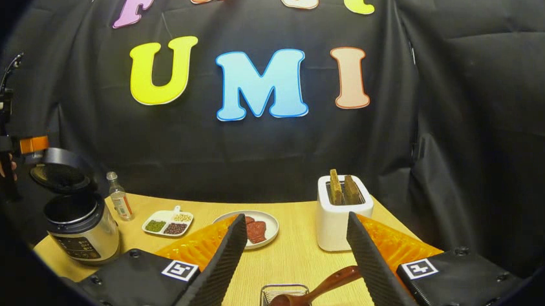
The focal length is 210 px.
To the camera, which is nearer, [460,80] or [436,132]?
[460,80]

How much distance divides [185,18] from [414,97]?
118.4 cm

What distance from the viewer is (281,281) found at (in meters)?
0.380

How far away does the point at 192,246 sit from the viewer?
0.102 metres

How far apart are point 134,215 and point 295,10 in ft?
3.929

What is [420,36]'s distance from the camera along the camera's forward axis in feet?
2.246

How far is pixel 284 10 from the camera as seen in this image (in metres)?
0.729

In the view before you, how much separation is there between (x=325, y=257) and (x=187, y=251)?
0.455 metres

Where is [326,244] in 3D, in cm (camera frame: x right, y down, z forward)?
(12.1, 25.8, 44.9)

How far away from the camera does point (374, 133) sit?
0.877m

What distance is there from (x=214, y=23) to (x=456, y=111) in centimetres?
115.0

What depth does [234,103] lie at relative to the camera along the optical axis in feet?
2.600

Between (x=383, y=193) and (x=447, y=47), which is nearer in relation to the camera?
(x=447, y=47)

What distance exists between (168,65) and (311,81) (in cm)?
63.1

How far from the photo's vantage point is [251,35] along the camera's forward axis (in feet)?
2.460

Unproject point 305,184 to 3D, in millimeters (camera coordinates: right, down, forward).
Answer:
(141, 157, 894)

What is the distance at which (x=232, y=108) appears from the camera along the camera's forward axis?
79.6 cm

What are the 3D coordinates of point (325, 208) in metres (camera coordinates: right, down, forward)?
(0.110, 0.139, 0.424)

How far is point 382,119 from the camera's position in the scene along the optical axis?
858 mm

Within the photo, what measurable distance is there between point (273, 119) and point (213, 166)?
0.332m
